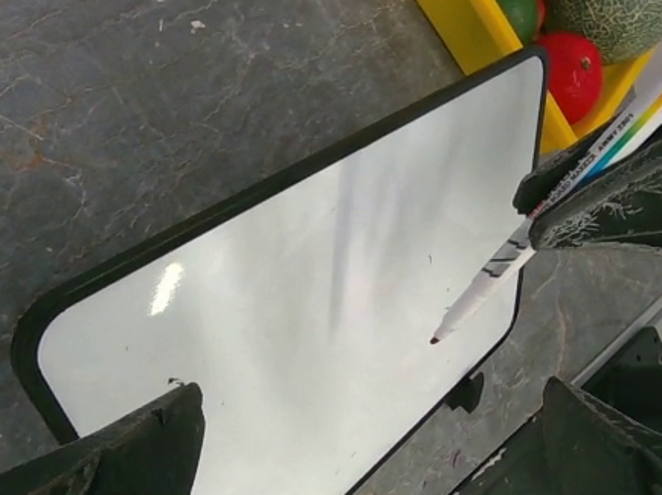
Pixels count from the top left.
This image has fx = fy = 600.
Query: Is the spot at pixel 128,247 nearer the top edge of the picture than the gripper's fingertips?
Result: yes
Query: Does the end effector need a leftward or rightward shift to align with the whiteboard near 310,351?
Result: left
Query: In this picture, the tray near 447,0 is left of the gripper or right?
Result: right
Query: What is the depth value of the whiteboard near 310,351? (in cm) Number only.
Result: 27
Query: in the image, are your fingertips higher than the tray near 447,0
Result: no
